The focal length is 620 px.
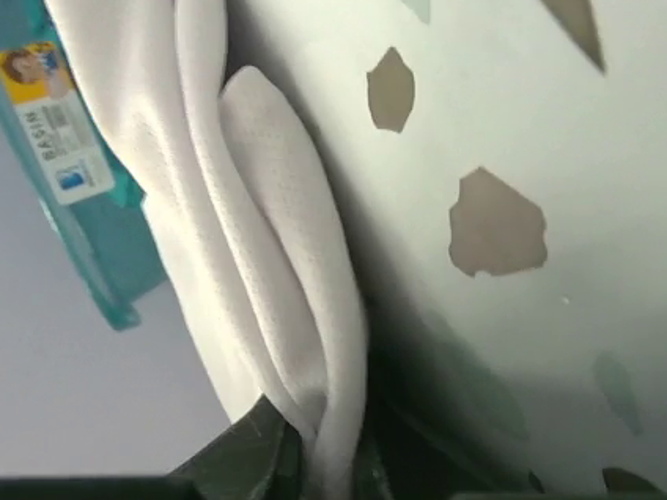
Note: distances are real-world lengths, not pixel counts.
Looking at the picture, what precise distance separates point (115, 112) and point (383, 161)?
0.061m

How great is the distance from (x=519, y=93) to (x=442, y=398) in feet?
0.205

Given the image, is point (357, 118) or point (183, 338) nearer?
point (357, 118)

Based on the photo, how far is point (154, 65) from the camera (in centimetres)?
11.4

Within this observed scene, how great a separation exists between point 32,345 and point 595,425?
2.493ft

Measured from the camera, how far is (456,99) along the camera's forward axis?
63 mm

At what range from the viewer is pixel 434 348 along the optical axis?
0.317ft

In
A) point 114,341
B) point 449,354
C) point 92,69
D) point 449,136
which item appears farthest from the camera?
point 114,341

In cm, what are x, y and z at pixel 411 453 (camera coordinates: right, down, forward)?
(1.1, 2.9, 8.8)

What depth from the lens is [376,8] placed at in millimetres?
70

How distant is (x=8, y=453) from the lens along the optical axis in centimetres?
71.0

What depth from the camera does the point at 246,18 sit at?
0.370 ft

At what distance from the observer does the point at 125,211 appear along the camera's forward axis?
1.748 ft

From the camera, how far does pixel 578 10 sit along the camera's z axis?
45 mm

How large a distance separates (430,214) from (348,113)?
0.020m

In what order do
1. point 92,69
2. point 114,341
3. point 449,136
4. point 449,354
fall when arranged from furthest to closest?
1. point 114,341
2. point 92,69
3. point 449,354
4. point 449,136

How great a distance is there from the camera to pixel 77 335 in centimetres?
73.0

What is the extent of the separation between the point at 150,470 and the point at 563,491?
2.533 feet

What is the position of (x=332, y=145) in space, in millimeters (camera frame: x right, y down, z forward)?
(0, -16, 100)

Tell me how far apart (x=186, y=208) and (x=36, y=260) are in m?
0.686

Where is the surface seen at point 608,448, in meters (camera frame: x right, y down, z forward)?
(0.029, 0.021, 0.064)

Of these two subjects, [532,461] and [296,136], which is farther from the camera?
[296,136]
